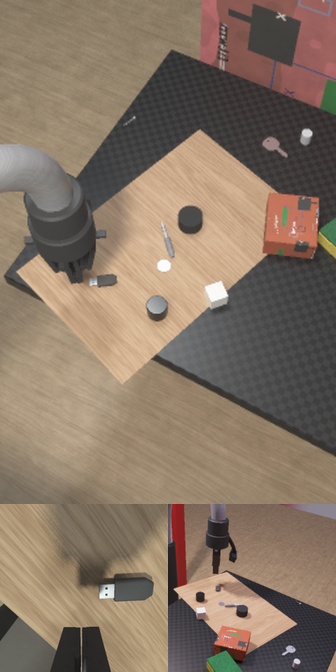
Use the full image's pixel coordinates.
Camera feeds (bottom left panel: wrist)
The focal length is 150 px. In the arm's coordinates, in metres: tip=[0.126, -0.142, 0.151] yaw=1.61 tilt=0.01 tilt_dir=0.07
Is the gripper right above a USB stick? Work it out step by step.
USB stick: at (127, 589)
Going straight down, the gripper lands at: (82, 602)
Offset right in the image ≈ 0.035 m
Offset up in the image ≈ 0.015 m
Image right, in the arm's axes = (cos(yaw), sin(yaw)) = (cos(1.61), sin(1.61)) = (-0.039, 0.999)
Image up, in the arm's axes = (-sin(yaw), cos(yaw)) = (-0.999, -0.039)
Move = offset right * image right + offset up * image up = 0.035 * (-0.039, 0.999) + 0.015 * (-0.999, -0.039) = (-0.016, 0.034) m
Goal = tip + move = (0.126, -0.142) + (-0.016, 0.034) = (0.110, -0.108) m
Length of the move = sqrt((-0.016)^2 + 0.034^2) = 0.038 m
Lined up (within 0.02 m)? 0.038 >= 0.02, so no
